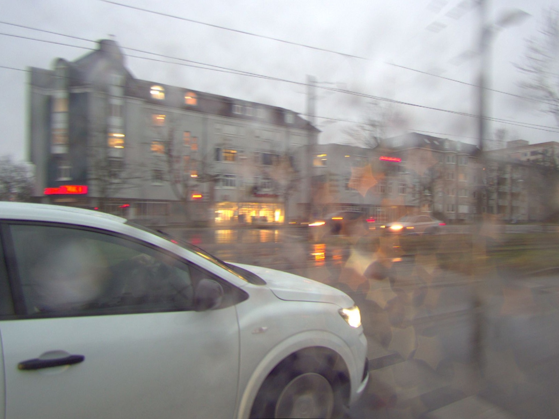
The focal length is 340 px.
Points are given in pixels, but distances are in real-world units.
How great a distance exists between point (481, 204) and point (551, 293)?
3.14 metres

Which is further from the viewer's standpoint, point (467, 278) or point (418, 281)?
point (467, 278)

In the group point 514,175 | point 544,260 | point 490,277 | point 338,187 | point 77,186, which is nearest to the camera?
point 490,277

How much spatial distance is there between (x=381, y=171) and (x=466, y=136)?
11.2 feet

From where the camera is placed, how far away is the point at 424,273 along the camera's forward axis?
831cm

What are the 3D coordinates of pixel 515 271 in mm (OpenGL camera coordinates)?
(5891, -1496, -8384)

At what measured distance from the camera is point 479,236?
9.02m

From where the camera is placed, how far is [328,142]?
4805 centimetres

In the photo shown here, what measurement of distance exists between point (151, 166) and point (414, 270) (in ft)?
124

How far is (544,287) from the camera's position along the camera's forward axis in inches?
269

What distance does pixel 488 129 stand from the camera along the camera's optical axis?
889 centimetres

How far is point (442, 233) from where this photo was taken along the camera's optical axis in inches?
831

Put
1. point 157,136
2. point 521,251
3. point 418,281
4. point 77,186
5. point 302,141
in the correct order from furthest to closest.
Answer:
point 302,141, point 157,136, point 77,186, point 521,251, point 418,281

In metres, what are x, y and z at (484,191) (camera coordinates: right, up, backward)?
(5.47, 0.47, -9.00)

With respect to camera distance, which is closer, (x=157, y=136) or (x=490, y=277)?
(x=490, y=277)

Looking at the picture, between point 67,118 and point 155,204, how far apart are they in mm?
12082

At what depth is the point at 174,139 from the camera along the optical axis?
42077mm

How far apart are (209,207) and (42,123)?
63.2 feet

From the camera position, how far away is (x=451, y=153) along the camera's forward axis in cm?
6250

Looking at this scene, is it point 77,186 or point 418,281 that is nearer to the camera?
point 418,281

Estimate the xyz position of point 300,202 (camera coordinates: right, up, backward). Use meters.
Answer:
(3.21, 0.97, -50.74)

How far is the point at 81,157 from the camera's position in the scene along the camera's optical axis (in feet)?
117

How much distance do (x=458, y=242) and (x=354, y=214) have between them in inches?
415
